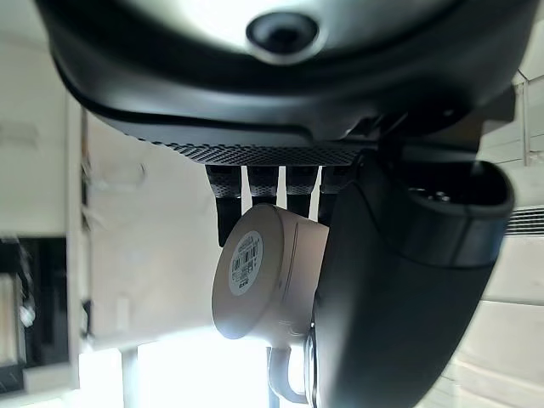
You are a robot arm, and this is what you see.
### From the camera's point of view, is pixel <254, 261> more than 20 cm away? Yes or no?
no

### From the camera's point of view, is pixel <103, 110> more than 10 cm away? Yes or no?
no

### From the camera's point of view, is pixel <333, 282> more than 10 cm away? Yes or no?
no

### From the camera's point of view, is pixel <117, 123> more than 10 cm away? Yes or no?
no

### From the camera's point of view, is pixel <264, 246> more than 4 cm away? Yes or no?
yes

### From the camera's point of view, is pixel <246, 267> more than 5 cm away? Yes or no?
yes

### What's the z-distance of pixel <235, 201> from the camera in centimeters? Just the number.
15.0

